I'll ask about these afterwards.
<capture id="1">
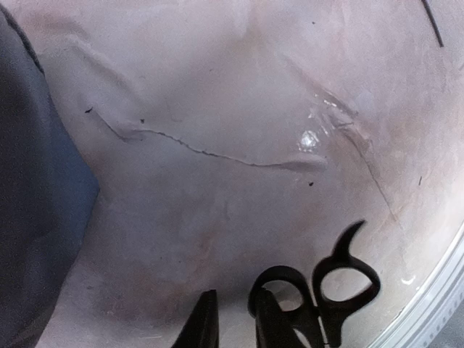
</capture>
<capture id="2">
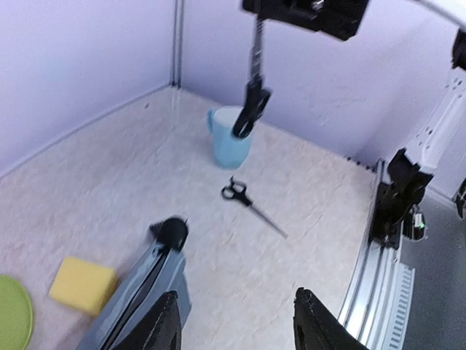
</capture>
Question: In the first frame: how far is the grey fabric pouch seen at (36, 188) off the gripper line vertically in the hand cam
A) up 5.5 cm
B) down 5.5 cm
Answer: A)

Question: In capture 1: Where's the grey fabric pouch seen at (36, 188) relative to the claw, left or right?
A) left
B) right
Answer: A)

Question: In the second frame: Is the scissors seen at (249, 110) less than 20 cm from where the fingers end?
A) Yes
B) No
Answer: A)

